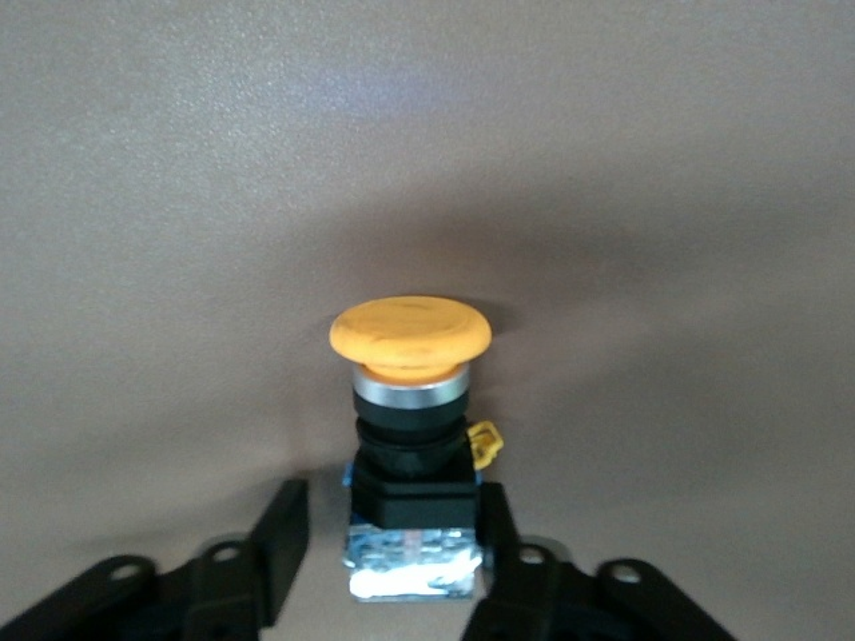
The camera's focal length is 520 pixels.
Camera-to-yellow button @ (410, 339) range? -> 114mm
How long would the yellow button @ (410, 339) be if I held it up to a ruler? -> 37mm
